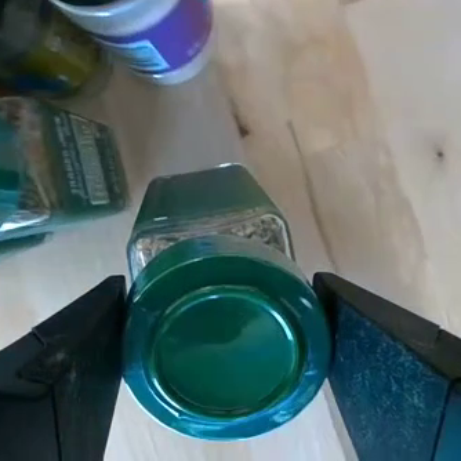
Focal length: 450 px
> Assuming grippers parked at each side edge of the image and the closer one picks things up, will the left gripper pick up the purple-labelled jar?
yes
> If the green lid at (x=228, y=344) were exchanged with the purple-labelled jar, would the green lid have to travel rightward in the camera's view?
no
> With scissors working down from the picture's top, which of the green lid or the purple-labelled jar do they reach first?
the purple-labelled jar
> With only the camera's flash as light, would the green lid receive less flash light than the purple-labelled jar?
no
